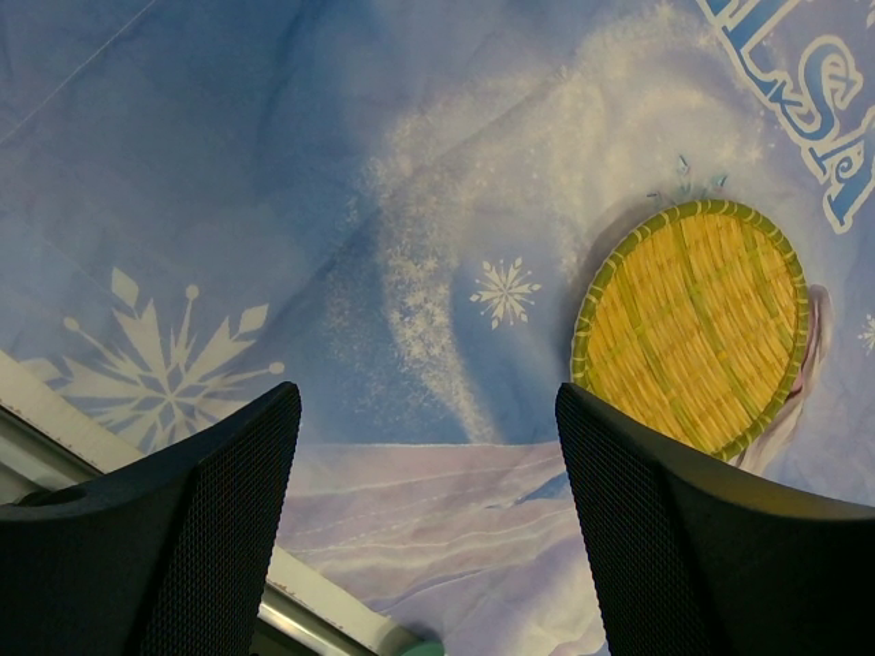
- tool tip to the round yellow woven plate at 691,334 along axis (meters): 0.14
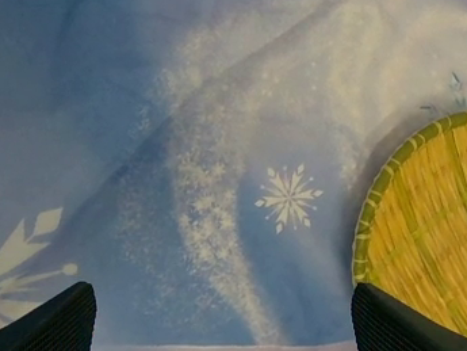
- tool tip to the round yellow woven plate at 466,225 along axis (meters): 0.15
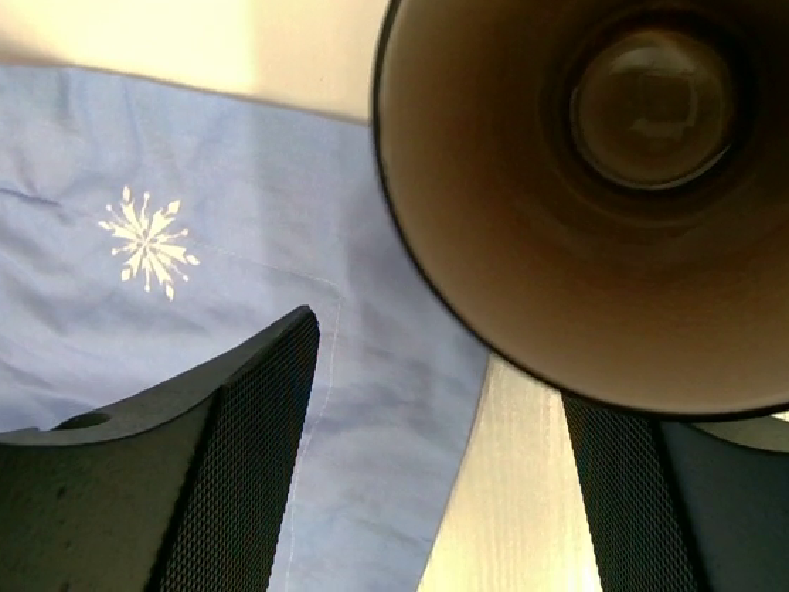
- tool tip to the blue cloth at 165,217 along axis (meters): 0.05
